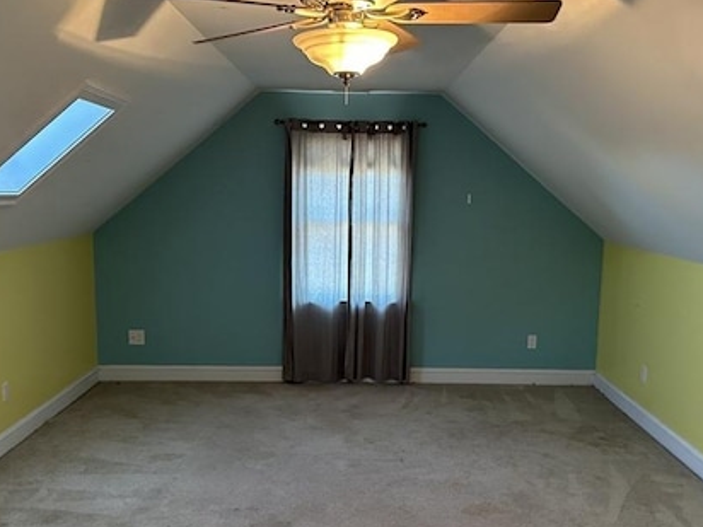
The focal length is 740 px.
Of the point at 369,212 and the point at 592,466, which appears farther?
the point at 369,212

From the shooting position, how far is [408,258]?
5.45 m

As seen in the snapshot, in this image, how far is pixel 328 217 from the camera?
17.8ft

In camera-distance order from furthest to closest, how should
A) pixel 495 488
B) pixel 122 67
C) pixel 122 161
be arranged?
pixel 122 161
pixel 495 488
pixel 122 67

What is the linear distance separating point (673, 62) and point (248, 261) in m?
3.76

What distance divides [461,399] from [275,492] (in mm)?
2009

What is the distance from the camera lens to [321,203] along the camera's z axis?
5.42 m

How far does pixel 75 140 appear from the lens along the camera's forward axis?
3.56 m

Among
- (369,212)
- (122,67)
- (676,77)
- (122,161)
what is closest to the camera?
(676,77)

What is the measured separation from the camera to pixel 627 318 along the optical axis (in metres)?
5.04

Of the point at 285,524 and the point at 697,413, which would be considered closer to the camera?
the point at 285,524

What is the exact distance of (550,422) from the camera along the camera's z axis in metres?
4.72

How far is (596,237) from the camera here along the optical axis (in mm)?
5567

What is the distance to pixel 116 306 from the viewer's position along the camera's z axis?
558cm

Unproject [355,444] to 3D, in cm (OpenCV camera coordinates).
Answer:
(3, 107, 428)

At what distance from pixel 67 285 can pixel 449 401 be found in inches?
109

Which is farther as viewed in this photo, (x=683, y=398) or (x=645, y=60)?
(x=683, y=398)

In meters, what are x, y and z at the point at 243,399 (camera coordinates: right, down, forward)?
(-0.76, 0.97, 5.15)

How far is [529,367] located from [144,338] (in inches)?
117

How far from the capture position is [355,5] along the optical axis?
2.06 meters

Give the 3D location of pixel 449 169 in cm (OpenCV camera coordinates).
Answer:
(73, -69, 551)

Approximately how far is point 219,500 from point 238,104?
9.46 feet

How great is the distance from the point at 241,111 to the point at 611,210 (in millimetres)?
2684
